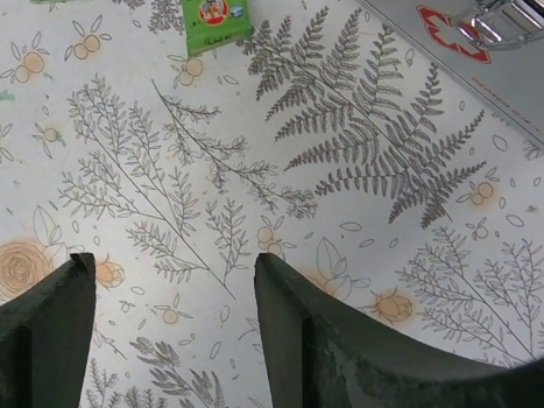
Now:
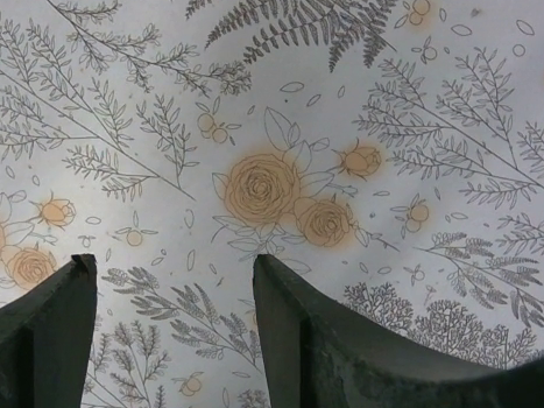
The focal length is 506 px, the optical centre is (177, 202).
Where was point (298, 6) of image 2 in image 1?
[377, 159]
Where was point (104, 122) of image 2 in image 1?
[174, 208]
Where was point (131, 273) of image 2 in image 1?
[157, 346]
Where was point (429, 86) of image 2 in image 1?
[472, 260]
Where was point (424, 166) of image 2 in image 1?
[449, 328]
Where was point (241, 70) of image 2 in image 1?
[310, 199]
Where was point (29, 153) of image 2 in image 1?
[98, 215]
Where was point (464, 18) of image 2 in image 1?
[520, 210]
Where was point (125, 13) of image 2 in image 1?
[221, 120]
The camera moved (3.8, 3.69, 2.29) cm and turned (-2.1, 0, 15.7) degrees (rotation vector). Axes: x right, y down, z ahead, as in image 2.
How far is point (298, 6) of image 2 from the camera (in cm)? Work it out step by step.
Match in image 1: (377, 159)
Lens distortion: small
Corrected for the turn = (377, 159) rotated by (2.1, 0, -15.7) degrees = (356, 88)
Parallax in y = 88 − 6 = 82 px
Pixels from centre = 88 − 202 = -114 px
Depth = (focal length × move down − pixels from centre × move ahead) ÷ parallax = (506 × 3.69 − (-114) × 2.29) ÷ 82 = (1867.14 − (-261.06)) ÷ 82 = 2128.2 ÷ 82 = 26.0 cm
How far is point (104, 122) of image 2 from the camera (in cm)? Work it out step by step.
Match in image 1: (174, 208)
Lens distortion: small
Corrected for the turn = (174, 208) rotated by (2.1, 0, -15.7) degrees = (173, 190)
Parallax in x = 173 − 104 = 69 px
Pixels from centre = 173 − 177 = -4 px
Depth = (focal length × move right − pixels from centre × move ahead) ÷ parallax = (506 × 3.8 − (-4) × 2.29) ÷ 69 = (1922.8 − (-9.16)) ÷ 69 = 1931.96 ÷ 69 = 28.0 cm
